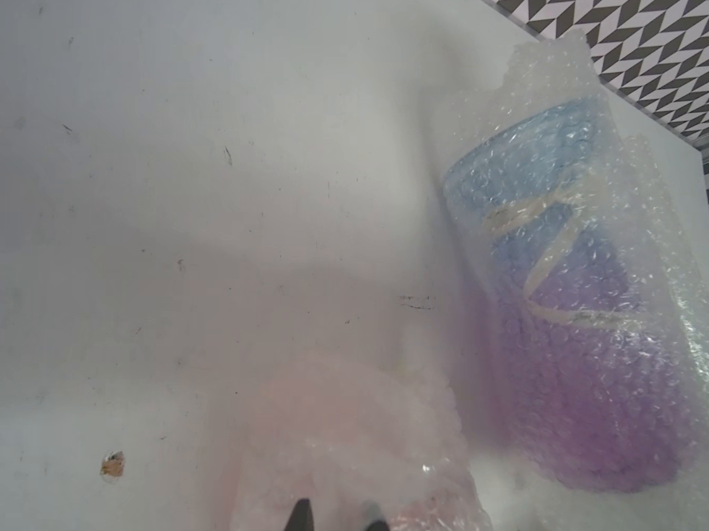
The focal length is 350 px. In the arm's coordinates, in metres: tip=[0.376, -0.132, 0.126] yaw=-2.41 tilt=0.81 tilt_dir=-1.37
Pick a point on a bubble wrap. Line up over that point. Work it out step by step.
Bubble wrap: pixel (626, 405)
Spot straight below the gripper: (212, 441)
Error right in the image: about 0.216 m
Error up in the image: about 0.016 m
Image right, in the arm's axes = (cos(yaw), sin(yaw)) = (cos(-2.41), sin(-2.41)) = (-0.744, -0.668)
Image up, in the arm's axes = (-sin(yaw), cos(yaw)) = (0.668, -0.744)
Move = error right * image right + error up * image up = 0.216 * (-0.744, -0.668) + 0.016 * (0.668, -0.744) = (-0.150, -0.156) m
New position = tip + move = (0.376, -0.132) + (-0.150, -0.156) = (0.226, -0.288) m
Length of the move = sqrt((-0.150)^2 + (-0.156)^2) = 0.216 m
Lined up before moving (within 0.02 m)? 0.216 >= 0.02, so no
